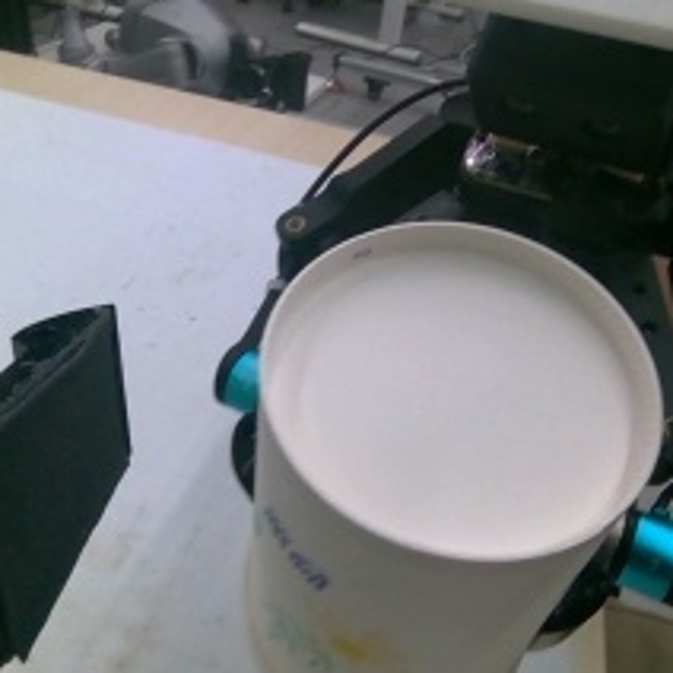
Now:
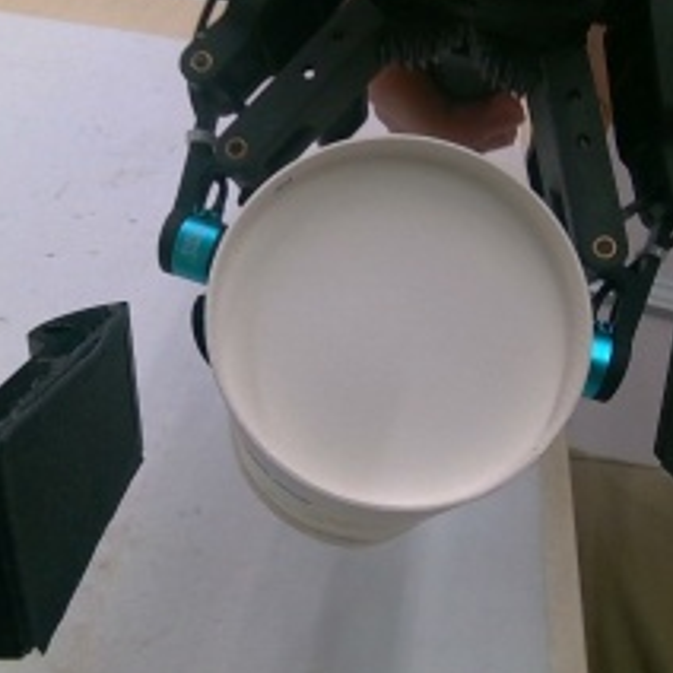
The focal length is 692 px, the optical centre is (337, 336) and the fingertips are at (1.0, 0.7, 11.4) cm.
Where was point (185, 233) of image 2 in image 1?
[243, 366]
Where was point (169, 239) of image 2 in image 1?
[226, 370]
